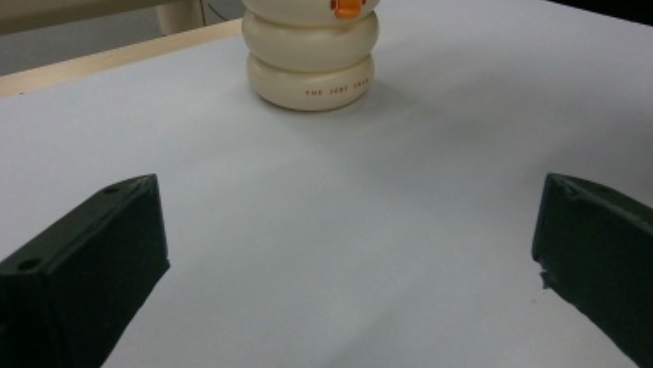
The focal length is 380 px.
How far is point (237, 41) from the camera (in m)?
0.397
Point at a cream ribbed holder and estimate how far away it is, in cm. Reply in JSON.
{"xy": [308, 23], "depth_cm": 24.6}
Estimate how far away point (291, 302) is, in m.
0.173
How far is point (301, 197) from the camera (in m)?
0.224
